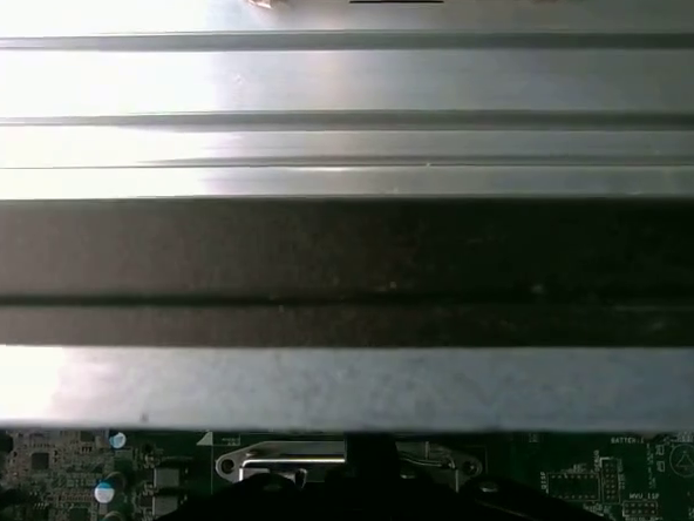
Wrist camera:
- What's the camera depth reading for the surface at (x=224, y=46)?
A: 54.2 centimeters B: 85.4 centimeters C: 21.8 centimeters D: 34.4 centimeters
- C
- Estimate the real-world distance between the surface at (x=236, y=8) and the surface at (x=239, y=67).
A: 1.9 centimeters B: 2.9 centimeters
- B
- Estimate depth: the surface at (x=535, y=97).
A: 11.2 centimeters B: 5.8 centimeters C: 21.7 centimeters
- C
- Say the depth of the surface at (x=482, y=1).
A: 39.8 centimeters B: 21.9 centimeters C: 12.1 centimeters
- B
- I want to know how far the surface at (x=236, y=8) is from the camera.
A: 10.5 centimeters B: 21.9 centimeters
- B
